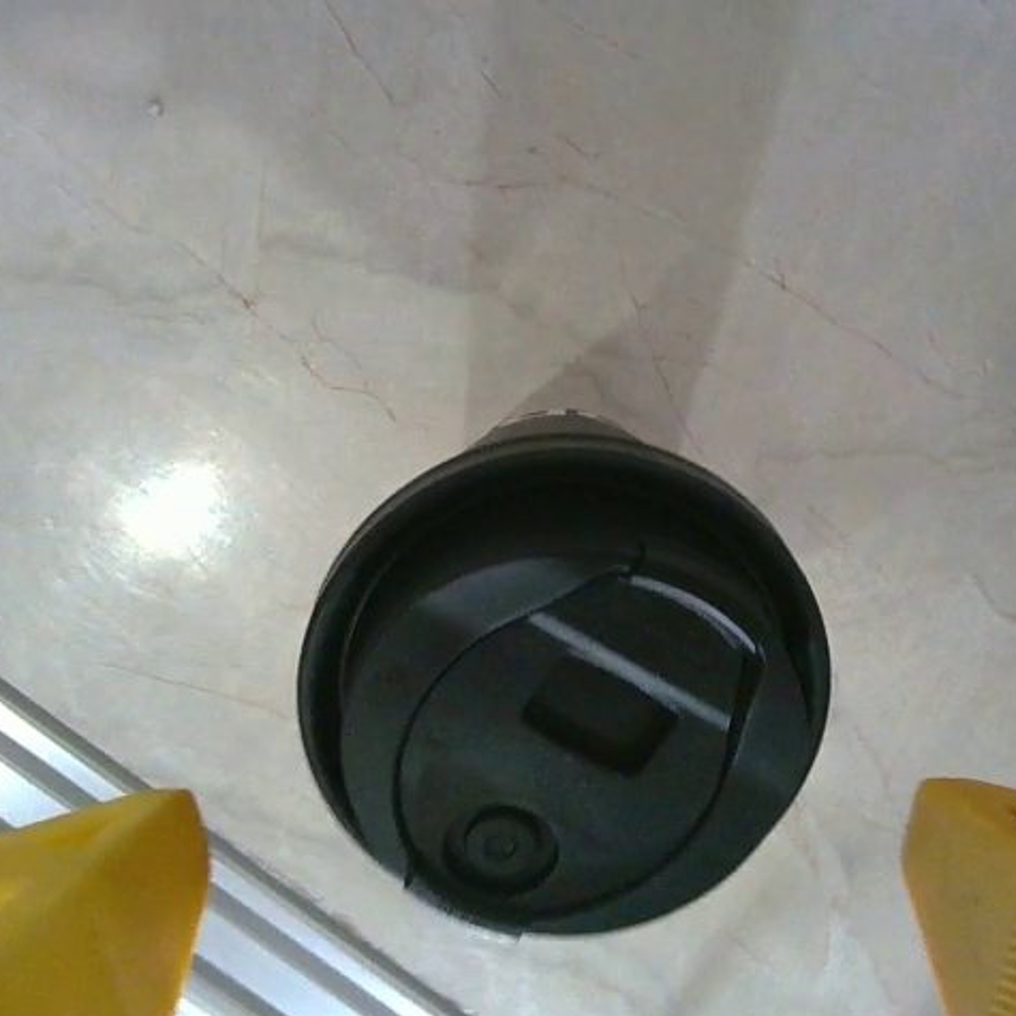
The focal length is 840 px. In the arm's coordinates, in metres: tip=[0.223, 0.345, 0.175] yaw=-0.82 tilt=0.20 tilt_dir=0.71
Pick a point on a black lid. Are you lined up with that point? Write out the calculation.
Black lid: pixel (565, 674)
Where the gripper would land: (549, 697)
Error right in the picture ≈ 0.002 m
Error up in the picture ≈ 0.004 m
Picture right, in the arm's axes = (cos(yaw), sin(yaw)) = (cos(-0.82), sin(-0.82)) = (0.682, -0.731)
Picture up, in the arm's axes = (-sin(yaw), cos(yaw)) = (0.731, 0.682)
Move = error right * picture right + error up * picture up = 0.002 * (0.682, -0.731) + 0.004 * (0.731, 0.682) = (0.004, 0.001) m
Target = tip + move = (0.223, 0.345) + (0.004, 0.001) = (0.227, 0.346) m
Length of the move = sqrt(0.004^2 + 0.001^2) = 0.004 m
Lined up (within 0.02 m)? 0.004 < 0.02, so yes
